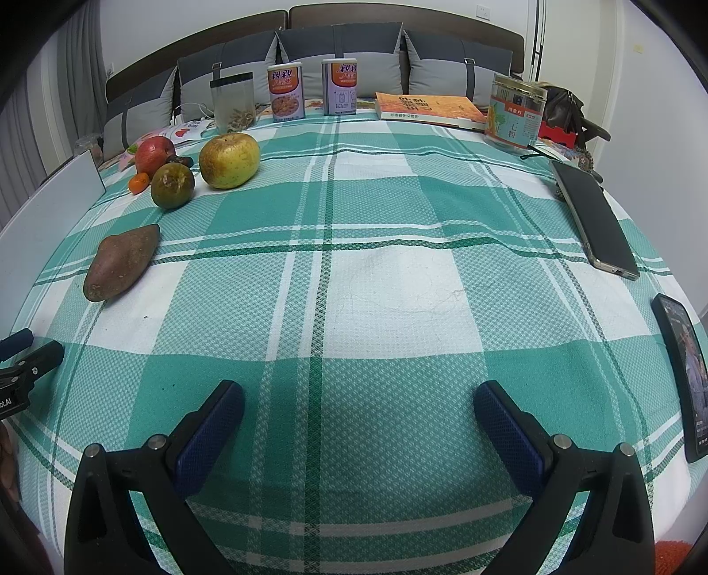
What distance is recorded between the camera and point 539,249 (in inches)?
6.77

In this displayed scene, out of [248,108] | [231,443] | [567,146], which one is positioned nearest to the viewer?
[231,443]

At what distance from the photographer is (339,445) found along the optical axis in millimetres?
96

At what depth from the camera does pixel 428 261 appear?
161 mm

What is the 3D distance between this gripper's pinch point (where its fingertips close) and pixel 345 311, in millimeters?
35

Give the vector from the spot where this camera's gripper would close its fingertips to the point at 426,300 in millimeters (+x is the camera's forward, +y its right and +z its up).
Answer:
(12, 35, 38)

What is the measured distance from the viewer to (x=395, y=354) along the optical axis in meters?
0.122

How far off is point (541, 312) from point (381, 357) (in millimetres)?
100

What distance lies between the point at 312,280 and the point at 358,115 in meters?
0.431

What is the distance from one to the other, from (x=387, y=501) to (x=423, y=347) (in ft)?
0.231

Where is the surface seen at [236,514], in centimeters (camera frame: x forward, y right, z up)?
(7.4, -4.7, -8.2)

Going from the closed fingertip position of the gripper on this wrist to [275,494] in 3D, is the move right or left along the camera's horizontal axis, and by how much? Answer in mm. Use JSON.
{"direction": "left", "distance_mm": 32}

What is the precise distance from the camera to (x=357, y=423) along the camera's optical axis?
102 mm

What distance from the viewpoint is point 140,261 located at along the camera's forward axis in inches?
5.84

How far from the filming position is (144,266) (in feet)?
0.506

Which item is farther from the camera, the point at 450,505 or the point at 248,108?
the point at 248,108

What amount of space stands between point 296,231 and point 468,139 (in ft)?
1.120

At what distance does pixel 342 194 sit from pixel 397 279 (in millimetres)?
103

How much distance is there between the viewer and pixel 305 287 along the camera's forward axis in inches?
5.82

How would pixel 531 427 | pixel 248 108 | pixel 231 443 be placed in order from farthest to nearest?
pixel 248 108 → pixel 231 443 → pixel 531 427

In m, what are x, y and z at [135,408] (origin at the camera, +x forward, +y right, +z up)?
(0.097, -0.115, -0.054)

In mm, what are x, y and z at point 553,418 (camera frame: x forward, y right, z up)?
(96, 93, -54)

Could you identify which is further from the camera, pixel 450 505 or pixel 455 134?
pixel 455 134

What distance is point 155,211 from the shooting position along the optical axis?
0.721ft

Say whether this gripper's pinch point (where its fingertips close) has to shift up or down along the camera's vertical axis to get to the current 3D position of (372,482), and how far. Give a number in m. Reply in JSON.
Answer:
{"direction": "down", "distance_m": 0.031}

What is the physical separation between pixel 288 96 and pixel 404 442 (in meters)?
0.523

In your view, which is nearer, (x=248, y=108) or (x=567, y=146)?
(x=248, y=108)
